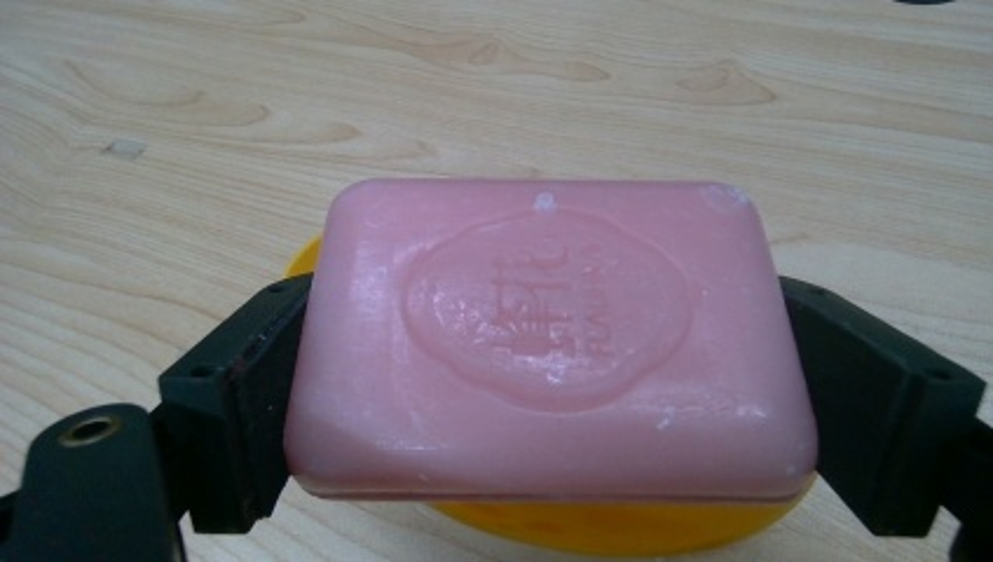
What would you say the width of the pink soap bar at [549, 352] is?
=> Approximately 49 mm
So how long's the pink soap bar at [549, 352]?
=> Approximately 73 mm
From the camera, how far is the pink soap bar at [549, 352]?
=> Approximately 72 mm
